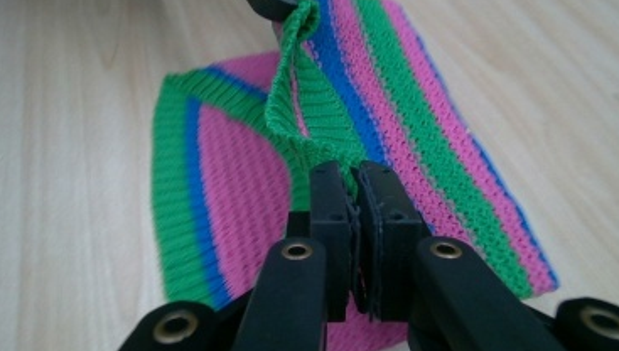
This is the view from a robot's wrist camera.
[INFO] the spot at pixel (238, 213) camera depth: 16.8 cm
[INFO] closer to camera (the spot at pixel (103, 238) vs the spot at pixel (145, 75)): The spot at pixel (103, 238)
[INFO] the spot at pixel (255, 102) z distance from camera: 19.6 cm
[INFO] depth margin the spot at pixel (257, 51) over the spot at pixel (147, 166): 4.2 cm
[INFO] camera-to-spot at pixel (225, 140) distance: 18.7 cm
